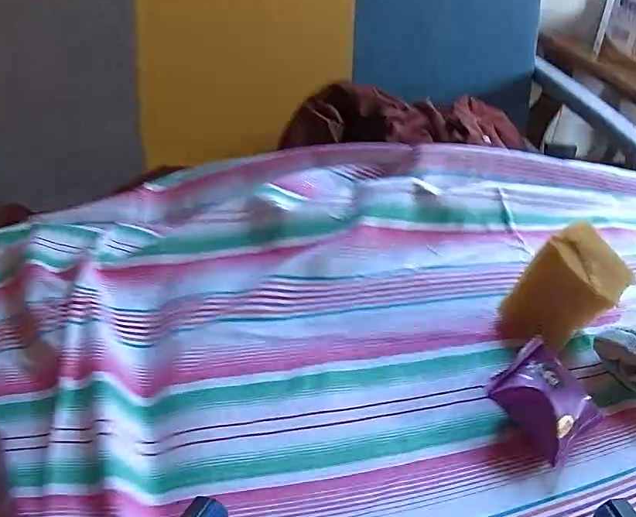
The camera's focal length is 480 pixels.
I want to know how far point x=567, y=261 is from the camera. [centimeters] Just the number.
24.1
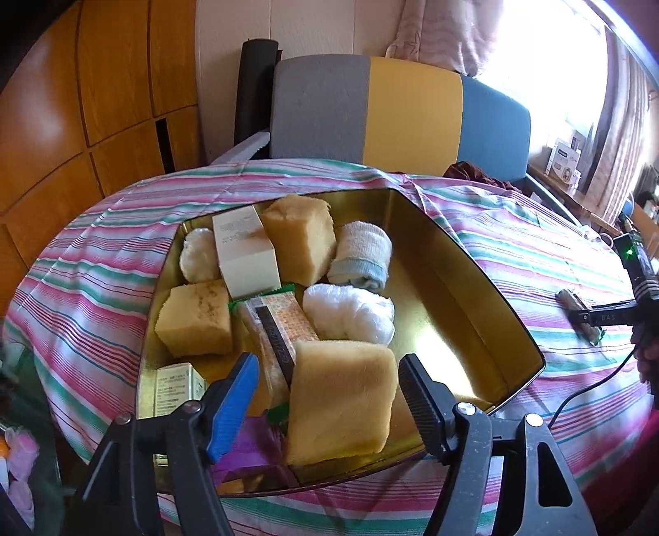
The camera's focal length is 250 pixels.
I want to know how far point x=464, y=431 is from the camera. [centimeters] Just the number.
6.1
